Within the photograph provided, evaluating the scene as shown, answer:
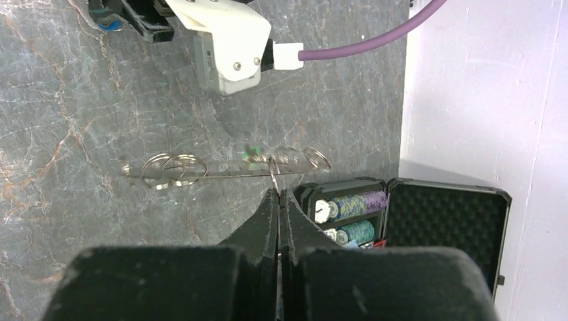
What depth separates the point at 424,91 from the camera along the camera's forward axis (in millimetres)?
630

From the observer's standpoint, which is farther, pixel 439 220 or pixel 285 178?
pixel 439 220

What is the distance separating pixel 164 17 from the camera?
0.660 ft

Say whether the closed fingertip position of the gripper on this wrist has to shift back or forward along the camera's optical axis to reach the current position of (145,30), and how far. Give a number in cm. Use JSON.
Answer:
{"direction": "forward", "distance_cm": 4.0}

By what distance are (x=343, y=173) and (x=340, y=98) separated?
0.141 m

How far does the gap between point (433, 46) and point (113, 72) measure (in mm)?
599

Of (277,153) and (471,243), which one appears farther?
(471,243)

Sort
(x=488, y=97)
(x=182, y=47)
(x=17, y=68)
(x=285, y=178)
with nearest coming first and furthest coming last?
(x=17, y=68)
(x=182, y=47)
(x=285, y=178)
(x=488, y=97)

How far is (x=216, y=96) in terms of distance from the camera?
37.8 centimetres

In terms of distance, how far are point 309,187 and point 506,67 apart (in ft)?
1.379

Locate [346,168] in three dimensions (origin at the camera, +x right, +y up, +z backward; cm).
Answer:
(12.3, -1.4, -55.7)

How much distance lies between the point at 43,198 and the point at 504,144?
69.3 cm

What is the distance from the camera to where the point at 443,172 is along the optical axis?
61.9cm

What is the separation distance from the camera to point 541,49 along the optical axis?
474 millimetres

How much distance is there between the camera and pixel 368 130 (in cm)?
57.9

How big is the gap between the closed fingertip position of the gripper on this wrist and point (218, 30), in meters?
0.106

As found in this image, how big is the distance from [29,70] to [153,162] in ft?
0.463

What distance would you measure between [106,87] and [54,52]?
0.165ft

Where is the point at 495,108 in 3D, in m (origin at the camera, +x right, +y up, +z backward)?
(0.395, 0.099, -0.531)

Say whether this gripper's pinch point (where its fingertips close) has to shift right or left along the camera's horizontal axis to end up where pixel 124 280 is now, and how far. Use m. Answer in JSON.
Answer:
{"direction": "left", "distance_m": 0.016}

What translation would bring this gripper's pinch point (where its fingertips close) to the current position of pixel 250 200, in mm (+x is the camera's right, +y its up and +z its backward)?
(-46, -43, -285)

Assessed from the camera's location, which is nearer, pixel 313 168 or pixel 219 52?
pixel 219 52

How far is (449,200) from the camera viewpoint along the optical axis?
0.541 metres

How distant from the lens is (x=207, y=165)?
1.263 feet

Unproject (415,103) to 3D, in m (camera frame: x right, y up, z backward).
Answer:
(0.299, 0.129, -0.649)

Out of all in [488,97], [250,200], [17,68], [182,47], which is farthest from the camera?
[488,97]

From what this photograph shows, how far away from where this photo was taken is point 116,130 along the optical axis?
1.033 feet
